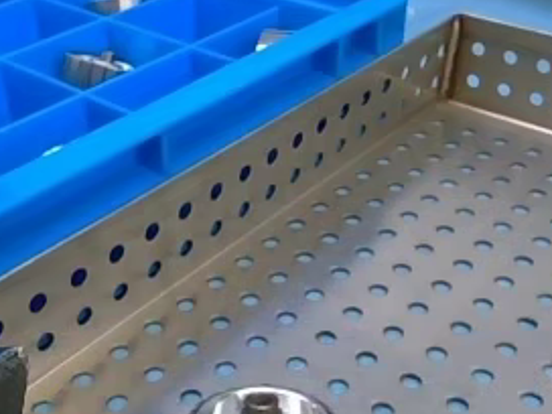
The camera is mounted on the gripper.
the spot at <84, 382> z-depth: 22.2 cm
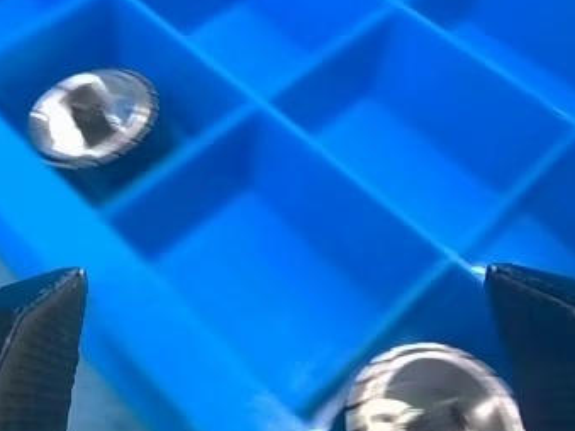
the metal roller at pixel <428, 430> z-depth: 13.3 cm
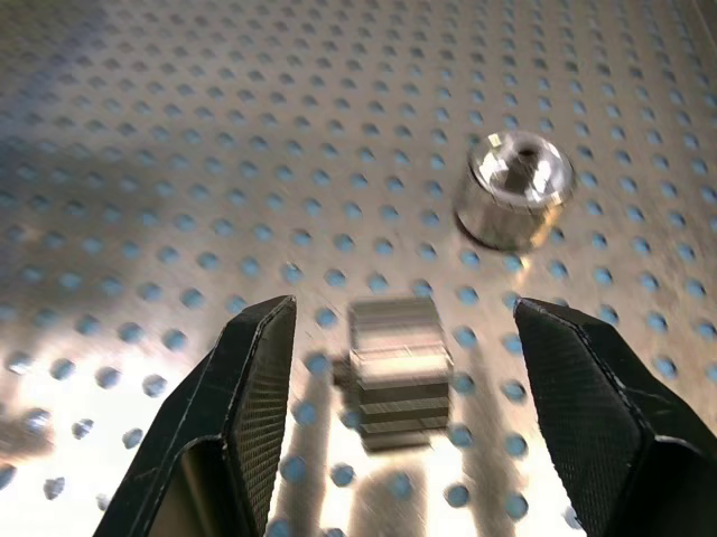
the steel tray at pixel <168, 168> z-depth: 17.6 cm
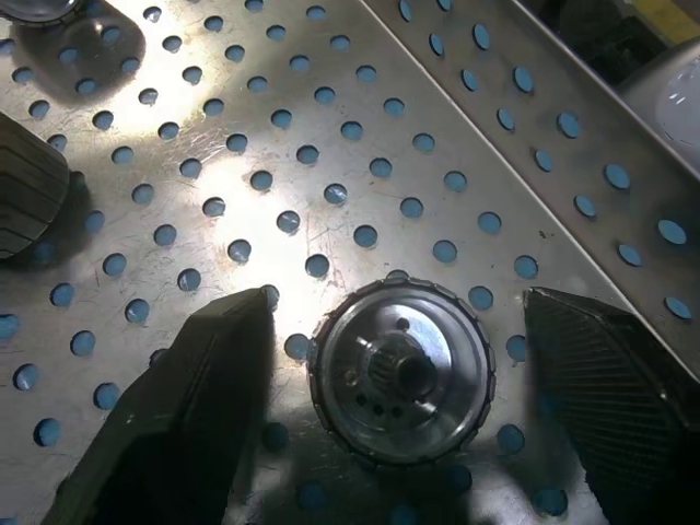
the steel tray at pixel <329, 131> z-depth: 12.6 cm
